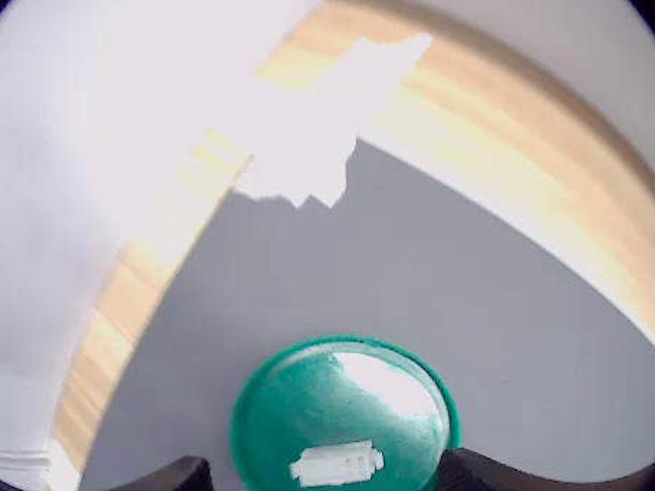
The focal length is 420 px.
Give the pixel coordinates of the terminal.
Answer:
(336,465)

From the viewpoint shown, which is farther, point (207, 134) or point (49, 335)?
point (207, 134)

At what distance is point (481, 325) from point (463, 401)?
0.099 ft

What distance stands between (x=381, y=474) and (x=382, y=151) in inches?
5.11

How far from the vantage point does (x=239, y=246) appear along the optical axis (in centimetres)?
16.2

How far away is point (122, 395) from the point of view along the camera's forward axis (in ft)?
0.498

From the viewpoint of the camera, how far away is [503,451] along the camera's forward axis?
0.125m

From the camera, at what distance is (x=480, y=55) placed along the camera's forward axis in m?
0.172

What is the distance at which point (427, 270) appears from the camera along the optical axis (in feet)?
0.490

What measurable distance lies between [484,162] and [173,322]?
0.482 ft

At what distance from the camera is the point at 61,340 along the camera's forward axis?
5.74 inches

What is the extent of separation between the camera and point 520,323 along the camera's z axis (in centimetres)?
13.9

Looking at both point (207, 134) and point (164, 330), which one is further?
point (207, 134)

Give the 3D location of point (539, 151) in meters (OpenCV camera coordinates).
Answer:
(0.097, -0.044, 0.155)

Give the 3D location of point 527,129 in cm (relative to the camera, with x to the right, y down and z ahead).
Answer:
(9.4, -5.4, 15.8)

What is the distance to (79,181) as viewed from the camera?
12.2 centimetres

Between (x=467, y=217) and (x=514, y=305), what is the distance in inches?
1.58

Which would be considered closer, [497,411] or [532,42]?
[497,411]
